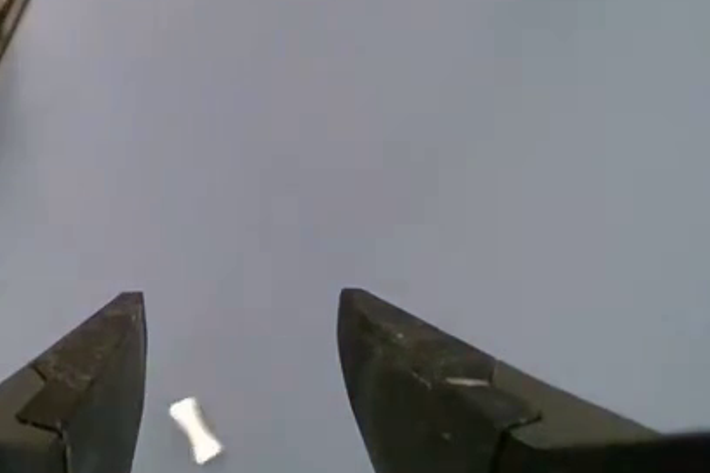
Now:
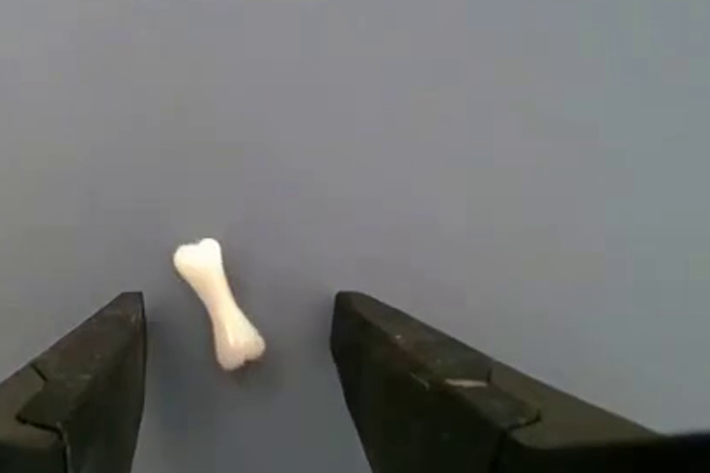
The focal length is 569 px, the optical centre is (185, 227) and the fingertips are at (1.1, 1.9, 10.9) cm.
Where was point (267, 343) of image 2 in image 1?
[222, 447]
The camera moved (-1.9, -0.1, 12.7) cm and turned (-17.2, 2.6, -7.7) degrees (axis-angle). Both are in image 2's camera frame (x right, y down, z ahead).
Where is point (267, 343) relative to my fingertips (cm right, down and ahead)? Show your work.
In image 1: (222, 447)
Lens distortion: small
Without the rotation = (222, 447) rotated by (17.2, -2.6, 7.7) degrees = (178, 268)
Shift in x = 178 - 267 = -89 px
Pixels from centre = 178 - 185 = -7 px
Depth = (focal length * move right - pixels from centre * move ahead) / shift = (569 * (-1.9) - (-7) * 12.7) / (-89) = (-1081.1 - (-88.9)) / (-89) = -992.2 / (-89) = 11.1 cm
Right of the camera = (x - centre x) * depth / focal length = (267 - 185) * 11.1 / 569 = 1.6 cm
Down from the camera = (y - centre y) * depth / focal length = (343 - 227) * 11.1 / 569 = 2.3 cm
From the fingertips = (right, down, depth) - fingertips = (1.6, 2.3, 11.1) - (1.1, 1.9, 10.9) = (0.5, 0.4, 0.2) cm
Would the fingertips close on that exact spot? yes
